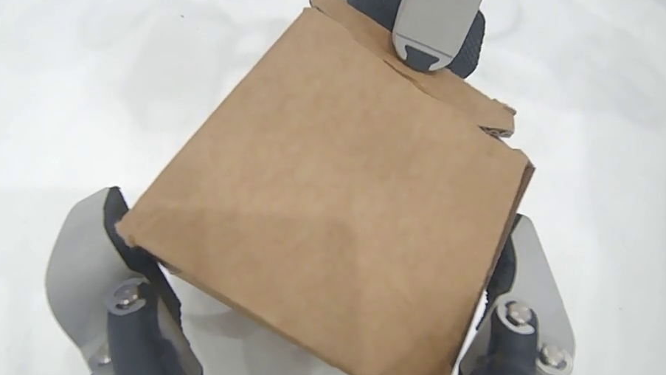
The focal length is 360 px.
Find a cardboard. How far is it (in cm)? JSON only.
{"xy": [347, 196], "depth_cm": 9.6}
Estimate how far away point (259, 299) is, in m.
0.082
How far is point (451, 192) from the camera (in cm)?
10.4
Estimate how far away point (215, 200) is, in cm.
8.9
